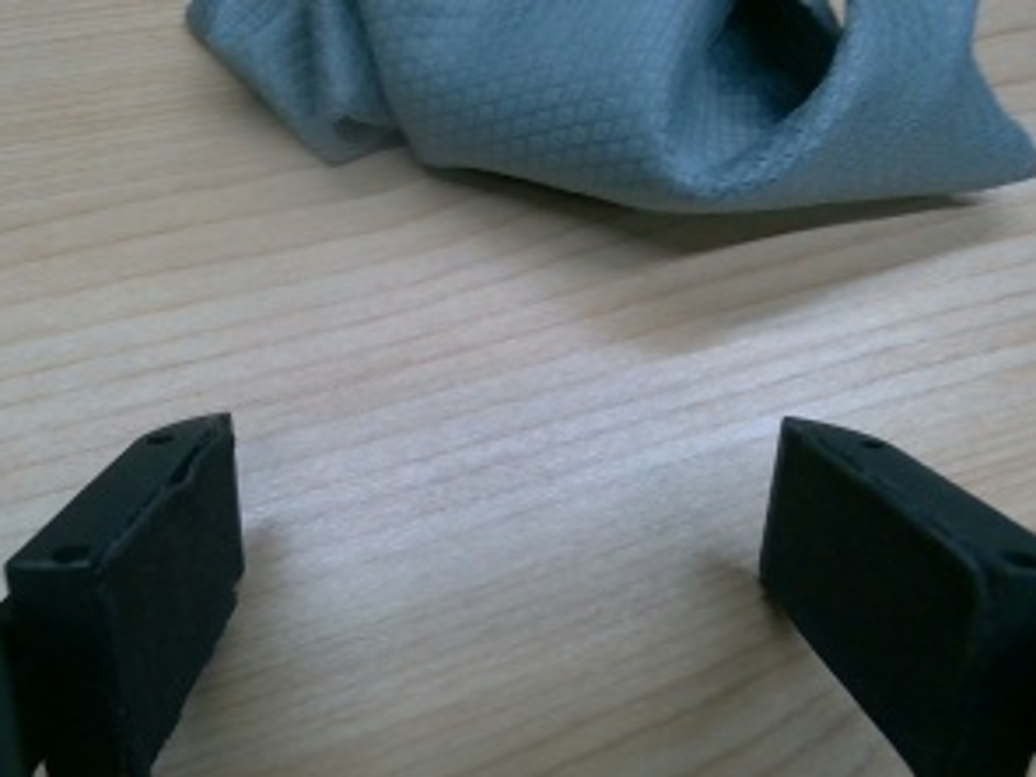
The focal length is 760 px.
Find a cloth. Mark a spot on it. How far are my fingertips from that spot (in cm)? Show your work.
Where the fingertips would meet: at (495, 471), depth ≈ 11.4 cm
Cloth: at (635, 85), depth ≈ 10.8 cm
Ahead = object depth - fingertip depth = 10.8 - 11.4 = -0.6 cm
Right of the fingertips ≈ 2.0 cm
Down from the fingertips ≈ -5.5 cm
Distance = √(ahead² + right² + down²) = √((-0.6)² + 2.0² + (-5.5)²) = 5.9 cm
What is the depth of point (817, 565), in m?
0.081
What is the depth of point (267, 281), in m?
0.129
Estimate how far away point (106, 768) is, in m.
0.066
